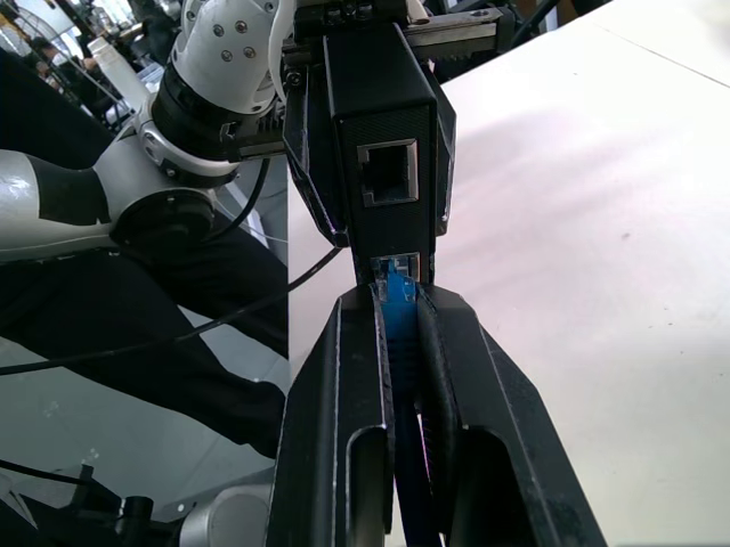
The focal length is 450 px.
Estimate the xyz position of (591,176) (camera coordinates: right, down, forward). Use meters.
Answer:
(0.173, -0.072, 0.332)

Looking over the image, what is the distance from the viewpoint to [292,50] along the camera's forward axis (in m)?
0.123

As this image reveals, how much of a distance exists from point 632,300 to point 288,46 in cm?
23.1

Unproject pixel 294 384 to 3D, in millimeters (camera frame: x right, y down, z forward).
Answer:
(-10, 17, 68)

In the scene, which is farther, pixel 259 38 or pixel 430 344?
pixel 259 38

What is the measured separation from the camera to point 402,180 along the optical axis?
0.094 metres

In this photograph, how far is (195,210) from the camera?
0.258 m

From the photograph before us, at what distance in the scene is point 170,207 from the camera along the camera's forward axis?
0.822 feet

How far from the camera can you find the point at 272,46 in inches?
5.26

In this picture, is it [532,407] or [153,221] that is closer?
[532,407]

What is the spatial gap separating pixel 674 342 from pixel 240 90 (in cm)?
24.9

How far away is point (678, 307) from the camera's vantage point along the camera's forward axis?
239 mm

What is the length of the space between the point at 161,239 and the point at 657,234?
0.980ft

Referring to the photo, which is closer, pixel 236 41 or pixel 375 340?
pixel 375 340

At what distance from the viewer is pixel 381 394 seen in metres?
0.061

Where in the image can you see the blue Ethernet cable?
(398, 331)

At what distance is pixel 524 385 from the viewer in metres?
0.066

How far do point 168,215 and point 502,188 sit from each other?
25.3cm
